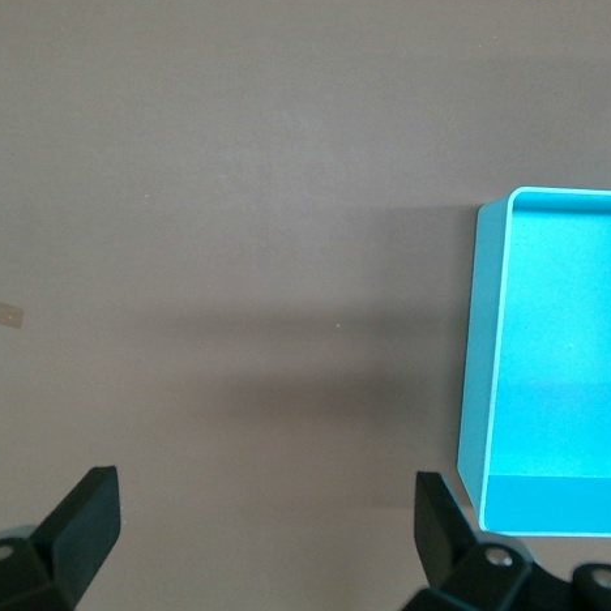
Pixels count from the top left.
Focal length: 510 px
**Estimate the distance from the fingertips to the bin at (x=479, y=377). In cm, please.**
37.7

